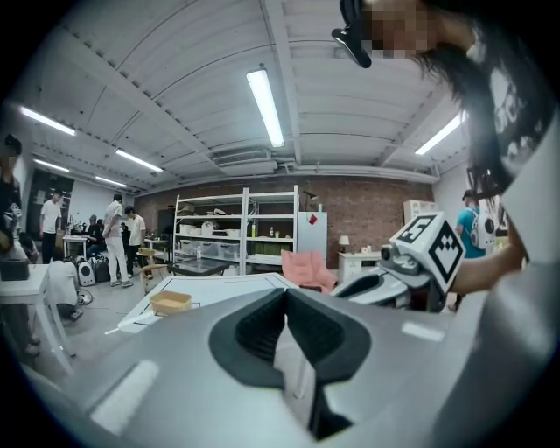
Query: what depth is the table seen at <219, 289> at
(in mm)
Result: 700 mm
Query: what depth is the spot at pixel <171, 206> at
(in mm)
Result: 3390 mm
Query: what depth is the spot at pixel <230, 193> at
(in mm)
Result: 3445 mm
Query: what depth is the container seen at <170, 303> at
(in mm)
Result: 424 mm
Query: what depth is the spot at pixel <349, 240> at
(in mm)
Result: 2913 mm
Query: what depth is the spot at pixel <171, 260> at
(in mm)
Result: 3320 mm
